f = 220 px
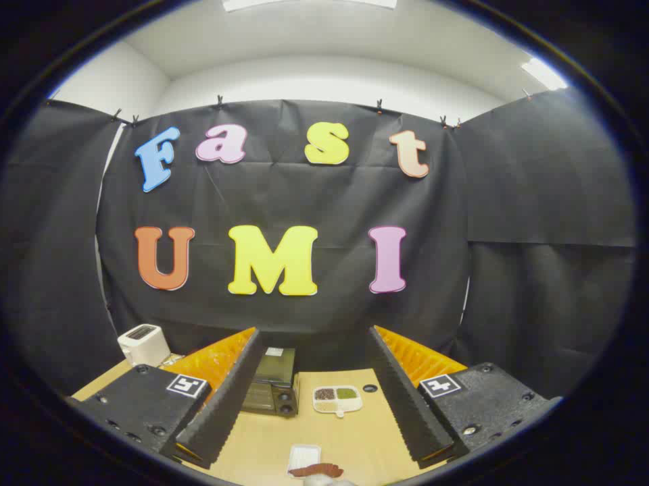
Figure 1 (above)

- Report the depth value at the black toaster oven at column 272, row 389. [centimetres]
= 40.7
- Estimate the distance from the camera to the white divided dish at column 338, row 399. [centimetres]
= 53.6
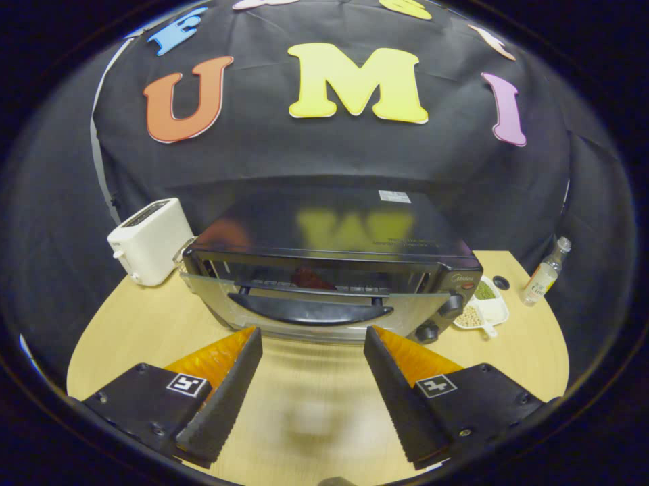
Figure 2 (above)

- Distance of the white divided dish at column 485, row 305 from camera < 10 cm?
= no
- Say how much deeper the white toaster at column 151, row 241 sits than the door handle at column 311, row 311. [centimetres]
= 19.2
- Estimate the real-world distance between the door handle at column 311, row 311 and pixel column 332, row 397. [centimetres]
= 18.2
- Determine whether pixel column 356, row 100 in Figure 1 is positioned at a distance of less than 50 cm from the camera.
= no
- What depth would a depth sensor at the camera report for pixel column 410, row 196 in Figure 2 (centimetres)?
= 36.0
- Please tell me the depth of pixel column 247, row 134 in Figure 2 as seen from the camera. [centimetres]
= 47.1
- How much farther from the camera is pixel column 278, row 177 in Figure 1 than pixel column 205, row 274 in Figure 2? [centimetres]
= 59.8
